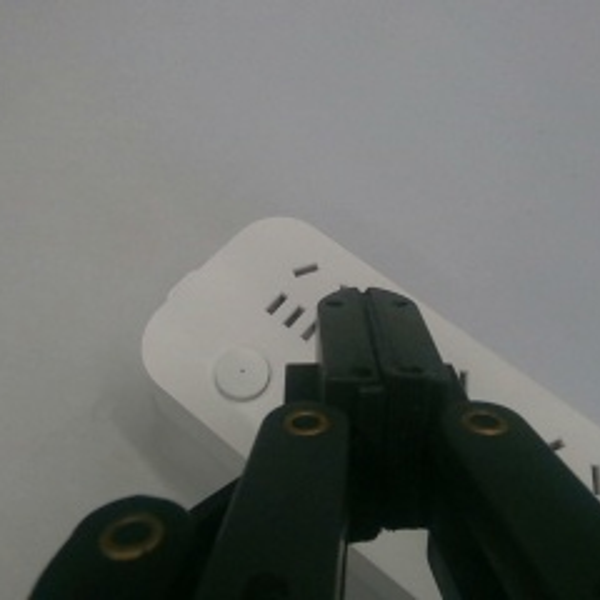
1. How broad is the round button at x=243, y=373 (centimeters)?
1.4
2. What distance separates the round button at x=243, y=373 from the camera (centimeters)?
14.6
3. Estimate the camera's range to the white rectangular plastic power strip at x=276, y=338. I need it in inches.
6.0
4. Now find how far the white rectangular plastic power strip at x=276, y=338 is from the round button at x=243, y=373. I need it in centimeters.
1.4
